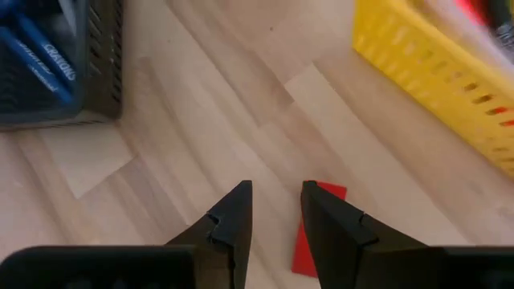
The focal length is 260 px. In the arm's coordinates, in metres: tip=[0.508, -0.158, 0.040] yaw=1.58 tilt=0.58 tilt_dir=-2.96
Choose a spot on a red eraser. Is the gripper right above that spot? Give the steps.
Red eraser: at (303, 267)
Going straight down, the gripper lands at: (280, 193)
Offset right in the image ≈ 0.012 m
Offset up in the image ≈ -0.038 m
Image right, in the arm's axes = (cos(yaw), sin(yaw)) = (cos(1.58), sin(1.58)) = (-0.009, 1.000)
Image up, in the arm's axes = (-sin(yaw), cos(yaw)) = (-1.000, -0.009)
Move = offset right × image right + offset up × image up = 0.012 × (-0.009, 1.000) + (-0.038) × (-1.000, -0.009) = (0.038, 0.012) m
Goal = tip + move = (0.508, -0.158) + (0.038, 0.012) = (0.546, -0.146) m
Distance to move = √(0.038² + 0.012²) = 0.040 m
Lined up (within 0.02 m)? 0.040 ≥ 0.02, so no
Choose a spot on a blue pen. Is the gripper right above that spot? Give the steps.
Blue pen: at (17, 45)
Going straight down, the gripper lands at: (280, 193)
Offset right in the image ≈ -0.163 m
Offset up in the image ≈ 0.091 m
Image right, in the arm's axes = (cos(yaw), sin(yaw)) = (cos(1.58), sin(1.58)) = (-0.009, 1.000)
Image up, in the arm's axes = (-sin(yaw), cos(yaw)) = (-1.000, -0.009)
Move = offset right × image right + offset up × image up = -0.163 × (-0.009, 1.000) + 0.091 × (-1.000, -0.009) = (-0.090, -0.164) m
Goal = tip + move = (0.508, -0.158) + (-0.090, -0.164) = (0.418, -0.322) m
Distance to move = √((-0.090)² + (-0.164)²) = 0.187 m
Lined up (within 0.02 m)? 0.187 ≥ 0.02, so no
